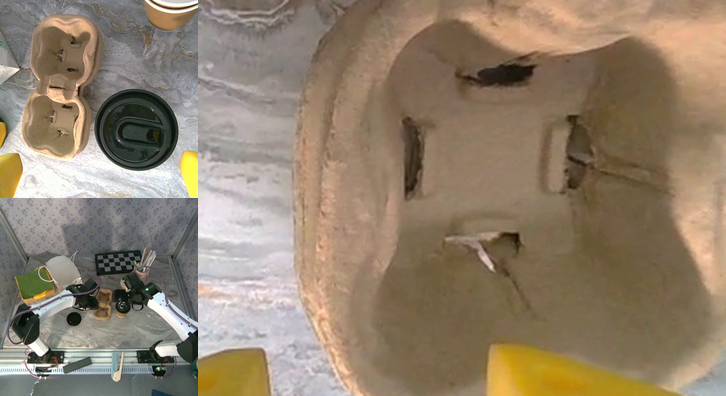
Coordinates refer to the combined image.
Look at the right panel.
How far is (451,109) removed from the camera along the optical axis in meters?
0.177

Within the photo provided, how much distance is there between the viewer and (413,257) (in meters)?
0.183

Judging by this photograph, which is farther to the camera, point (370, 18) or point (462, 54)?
point (462, 54)

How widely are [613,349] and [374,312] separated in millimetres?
62

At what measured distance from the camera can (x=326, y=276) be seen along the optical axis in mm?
134

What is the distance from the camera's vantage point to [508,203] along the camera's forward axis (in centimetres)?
19.2

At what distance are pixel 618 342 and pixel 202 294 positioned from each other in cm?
10.9

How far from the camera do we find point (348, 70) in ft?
0.409

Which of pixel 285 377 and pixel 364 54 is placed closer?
pixel 364 54

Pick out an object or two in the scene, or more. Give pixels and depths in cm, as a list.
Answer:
- cup tray (549, 144): 18.9 cm
- pulp tray (549, 229): 19.7 cm

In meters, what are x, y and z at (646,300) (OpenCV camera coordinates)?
(0.045, 0.025, 0.180)

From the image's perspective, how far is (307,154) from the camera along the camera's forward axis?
0.437ft

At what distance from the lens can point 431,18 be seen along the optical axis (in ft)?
0.422

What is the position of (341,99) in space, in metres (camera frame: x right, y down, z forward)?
(-0.022, -0.019, 0.126)

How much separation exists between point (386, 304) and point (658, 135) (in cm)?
7.7

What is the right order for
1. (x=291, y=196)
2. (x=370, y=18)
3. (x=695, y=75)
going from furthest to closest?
(x=291, y=196), (x=695, y=75), (x=370, y=18)

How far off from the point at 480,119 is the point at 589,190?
0.036 metres

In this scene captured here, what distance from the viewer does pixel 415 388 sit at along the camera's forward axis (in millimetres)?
151
